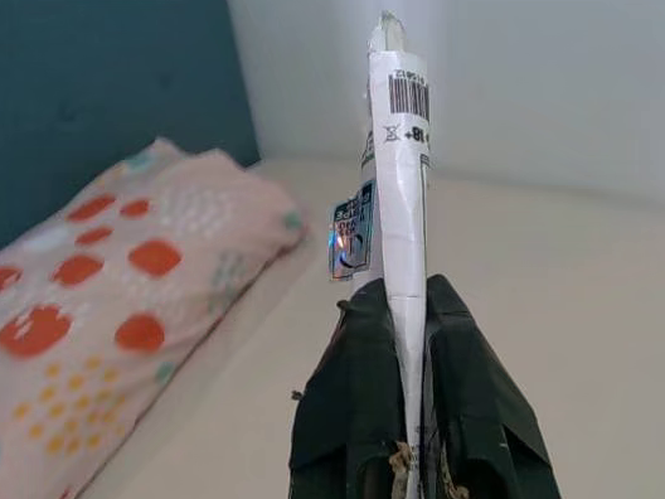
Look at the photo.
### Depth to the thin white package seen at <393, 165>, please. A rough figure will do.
0.11 metres

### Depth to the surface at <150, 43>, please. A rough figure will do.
0.92 metres

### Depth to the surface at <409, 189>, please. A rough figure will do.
0.11 metres

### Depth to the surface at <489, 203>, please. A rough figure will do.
0.88 metres

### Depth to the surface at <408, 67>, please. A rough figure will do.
0.13 metres

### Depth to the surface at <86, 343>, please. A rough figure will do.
0.57 metres

